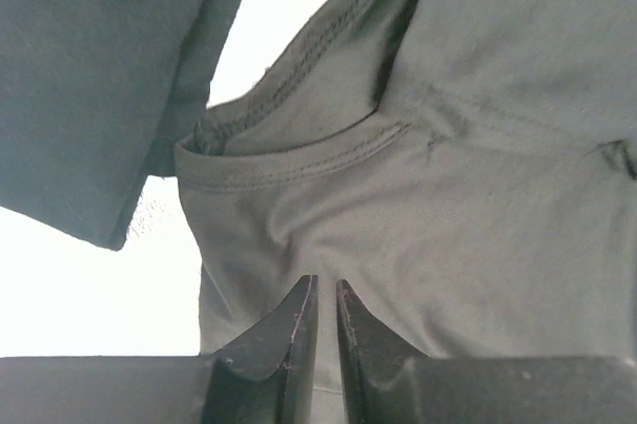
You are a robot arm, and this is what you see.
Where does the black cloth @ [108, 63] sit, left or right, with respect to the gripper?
From what I can see, left.

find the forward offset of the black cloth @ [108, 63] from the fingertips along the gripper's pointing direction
Still 4.0 cm.

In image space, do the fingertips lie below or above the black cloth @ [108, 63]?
The fingertips appear below the black cloth @ [108, 63] in the image.

